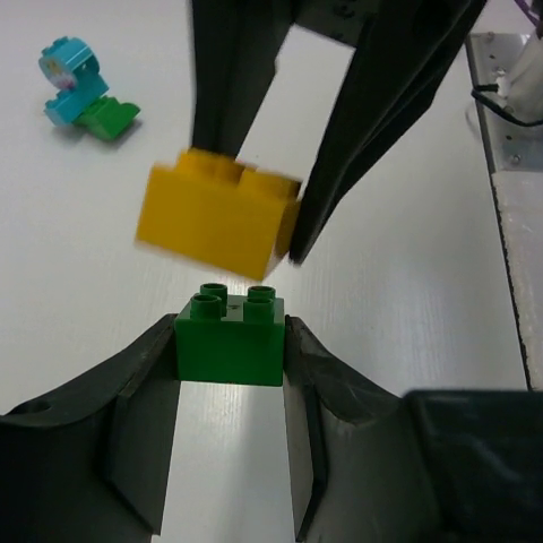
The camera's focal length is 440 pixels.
<question>2 centimetres of clearance, enough for the green lego near [106, 118]?</question>
<answer>No</answer>
<question>Find the distance between the teal lego near [69, 65] and the camera. Measure in cm. Round it.</question>
<answer>Roughly 42 centimetres</answer>
